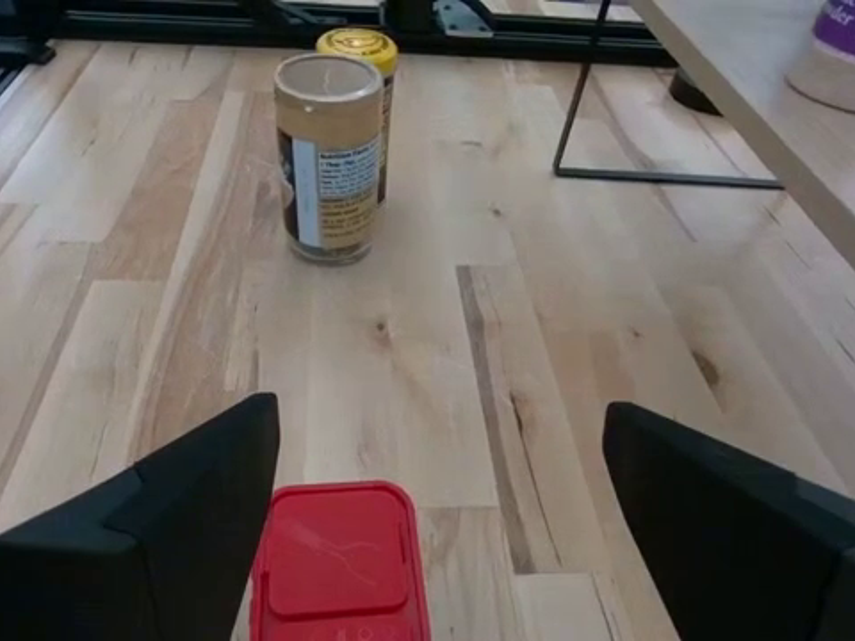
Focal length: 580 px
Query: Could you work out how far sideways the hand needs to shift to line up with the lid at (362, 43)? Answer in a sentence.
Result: Laterally, the lid at (362, 43) lies away from the gripper tips by 2.7 centimetres to the left.
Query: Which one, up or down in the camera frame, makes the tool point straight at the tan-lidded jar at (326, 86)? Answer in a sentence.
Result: Aiming the end effector at the tan-lidded jar at (326, 86) requires, in the camera image, a move up.
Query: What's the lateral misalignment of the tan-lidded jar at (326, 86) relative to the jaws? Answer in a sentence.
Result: Centering the tool tip on the tan-lidded jar at (326, 86) calls for a sideways translation of 4.4 centimetres to the left.
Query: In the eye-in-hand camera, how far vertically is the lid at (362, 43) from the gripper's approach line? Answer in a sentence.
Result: In the wrist camera image, the vertical offset of the lid at (362, 43) from the gripper's pointing line is 9.3 centimetres up.
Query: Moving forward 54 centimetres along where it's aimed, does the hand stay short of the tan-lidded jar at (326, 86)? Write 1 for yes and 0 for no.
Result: 0
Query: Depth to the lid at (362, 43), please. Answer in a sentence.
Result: The depth of the lid at (362, 43) is 34.0 centimetres.
